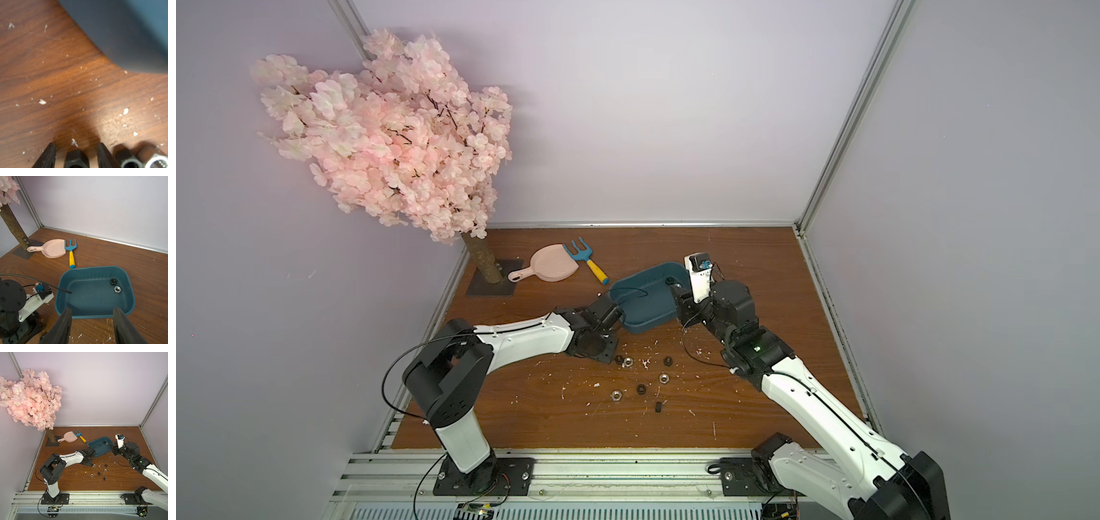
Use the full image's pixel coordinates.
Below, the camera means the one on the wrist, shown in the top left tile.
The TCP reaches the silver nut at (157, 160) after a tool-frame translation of 3.0 inches right, 0.2 inches down and 0.4 inches back.
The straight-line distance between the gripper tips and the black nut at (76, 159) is 0.5 inches.
